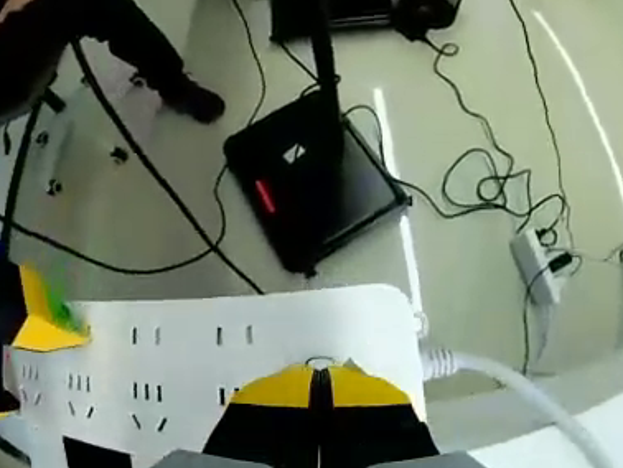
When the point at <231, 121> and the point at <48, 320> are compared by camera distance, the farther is the point at <231, 121>.
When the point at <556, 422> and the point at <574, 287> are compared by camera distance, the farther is the point at <574, 287>.
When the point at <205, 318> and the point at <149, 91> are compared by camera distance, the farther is the point at <149, 91>.
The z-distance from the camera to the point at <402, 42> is 1084 millimetres.
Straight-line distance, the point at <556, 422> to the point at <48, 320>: 213 millimetres.
